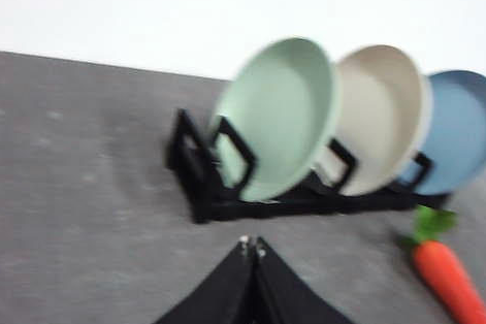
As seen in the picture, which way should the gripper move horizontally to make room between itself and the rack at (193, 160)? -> right
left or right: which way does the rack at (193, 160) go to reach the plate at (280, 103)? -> right
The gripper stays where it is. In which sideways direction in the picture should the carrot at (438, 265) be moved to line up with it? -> left
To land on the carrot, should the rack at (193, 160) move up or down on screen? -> down
